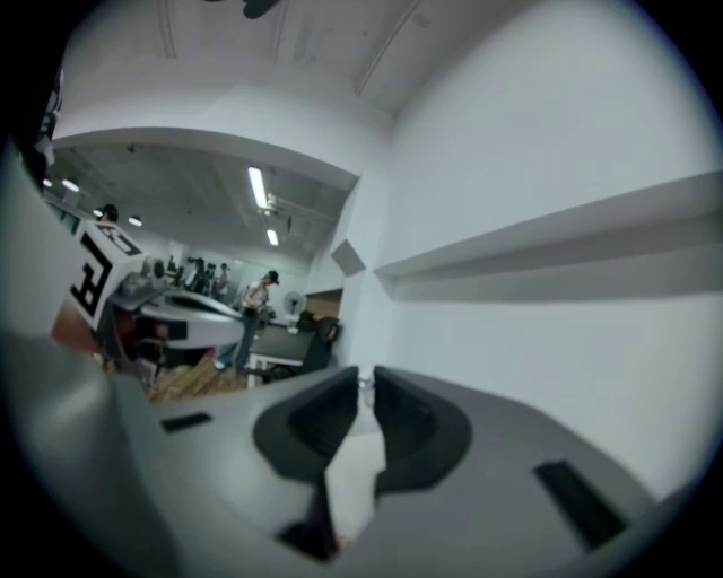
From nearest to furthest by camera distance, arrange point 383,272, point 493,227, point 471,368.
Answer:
point 493,227 < point 471,368 < point 383,272

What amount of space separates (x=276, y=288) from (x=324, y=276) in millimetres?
4496

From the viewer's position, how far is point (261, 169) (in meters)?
2.120

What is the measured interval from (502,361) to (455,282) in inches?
12.30

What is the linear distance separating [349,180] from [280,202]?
223.8cm

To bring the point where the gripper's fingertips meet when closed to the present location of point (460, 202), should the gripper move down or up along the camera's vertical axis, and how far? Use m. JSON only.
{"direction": "up", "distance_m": 0.301}

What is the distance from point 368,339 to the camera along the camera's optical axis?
0.890m

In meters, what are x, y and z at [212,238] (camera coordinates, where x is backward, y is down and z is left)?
(-4.954, -1.778, 5.651)

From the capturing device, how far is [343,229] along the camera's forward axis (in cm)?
100.1

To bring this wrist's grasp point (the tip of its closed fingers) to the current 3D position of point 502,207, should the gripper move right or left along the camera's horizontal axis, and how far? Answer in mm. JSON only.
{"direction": "right", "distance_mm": 323}

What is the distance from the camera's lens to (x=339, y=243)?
1.010 metres

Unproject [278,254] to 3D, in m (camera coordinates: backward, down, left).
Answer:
(-6.124, -1.243, 3.362)

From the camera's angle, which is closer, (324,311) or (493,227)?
(493,227)

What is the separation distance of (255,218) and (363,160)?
16.319 ft

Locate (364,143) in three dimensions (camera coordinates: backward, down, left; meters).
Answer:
(-1.076, -1.090, 0.007)

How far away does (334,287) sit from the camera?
180.2 cm

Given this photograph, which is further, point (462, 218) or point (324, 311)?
point (324, 311)

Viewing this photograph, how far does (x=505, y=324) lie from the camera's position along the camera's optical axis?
39.1cm

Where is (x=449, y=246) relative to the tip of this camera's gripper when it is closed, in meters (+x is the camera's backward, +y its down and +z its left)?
(-0.361, -0.171, -0.255)

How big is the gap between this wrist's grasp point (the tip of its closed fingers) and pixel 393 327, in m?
0.821

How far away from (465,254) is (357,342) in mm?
654

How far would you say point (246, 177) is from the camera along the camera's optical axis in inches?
107.72

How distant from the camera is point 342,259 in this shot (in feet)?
3.620

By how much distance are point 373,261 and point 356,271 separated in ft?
0.554

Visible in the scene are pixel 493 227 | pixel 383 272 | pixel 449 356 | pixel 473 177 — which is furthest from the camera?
pixel 383 272

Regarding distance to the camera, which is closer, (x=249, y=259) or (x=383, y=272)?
(x=383, y=272)

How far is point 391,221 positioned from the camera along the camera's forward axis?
2.775ft
